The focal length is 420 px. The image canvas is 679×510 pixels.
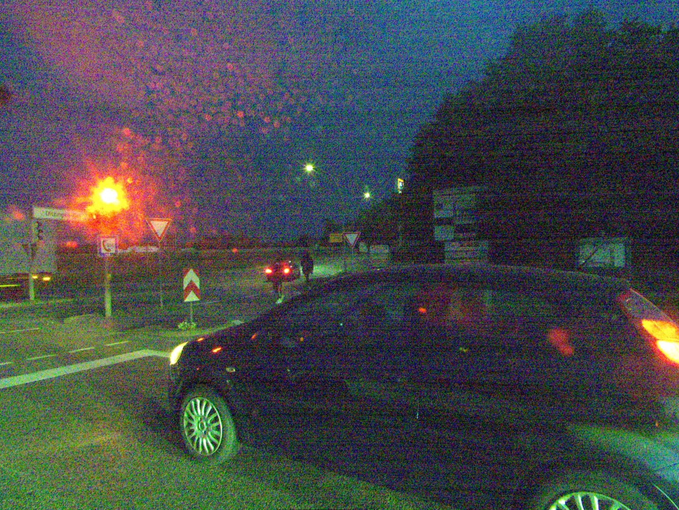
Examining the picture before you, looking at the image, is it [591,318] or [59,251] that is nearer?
[591,318]

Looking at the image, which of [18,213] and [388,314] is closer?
[388,314]

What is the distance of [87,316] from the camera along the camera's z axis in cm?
1151

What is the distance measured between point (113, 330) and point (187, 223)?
16.3 ft

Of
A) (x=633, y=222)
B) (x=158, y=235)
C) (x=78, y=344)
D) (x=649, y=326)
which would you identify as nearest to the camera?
(x=649, y=326)

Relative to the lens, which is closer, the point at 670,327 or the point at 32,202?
the point at 670,327

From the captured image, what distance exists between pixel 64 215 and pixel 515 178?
22277 mm

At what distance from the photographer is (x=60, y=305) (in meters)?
15.2

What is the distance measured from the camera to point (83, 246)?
11192 mm

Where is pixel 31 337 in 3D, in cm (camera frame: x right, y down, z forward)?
(-657, 169, 853)

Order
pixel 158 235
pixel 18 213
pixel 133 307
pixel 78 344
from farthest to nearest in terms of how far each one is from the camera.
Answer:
pixel 18 213
pixel 133 307
pixel 158 235
pixel 78 344

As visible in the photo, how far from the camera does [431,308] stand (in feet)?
7.74

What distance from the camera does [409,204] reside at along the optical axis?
86.4 ft

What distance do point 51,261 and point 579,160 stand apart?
26548 millimetres

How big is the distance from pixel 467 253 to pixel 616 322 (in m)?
24.0

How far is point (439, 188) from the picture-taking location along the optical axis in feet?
82.0

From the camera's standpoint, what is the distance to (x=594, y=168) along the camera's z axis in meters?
22.3

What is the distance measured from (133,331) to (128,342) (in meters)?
1.38

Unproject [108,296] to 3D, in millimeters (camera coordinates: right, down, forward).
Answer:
(-10448, 1804, 18230)

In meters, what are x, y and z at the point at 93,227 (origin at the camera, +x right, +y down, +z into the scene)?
(-6.92, -0.76, 11.37)

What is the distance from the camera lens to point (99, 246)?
11394 mm

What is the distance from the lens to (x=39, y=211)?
1666cm

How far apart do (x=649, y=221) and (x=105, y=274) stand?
35596 millimetres
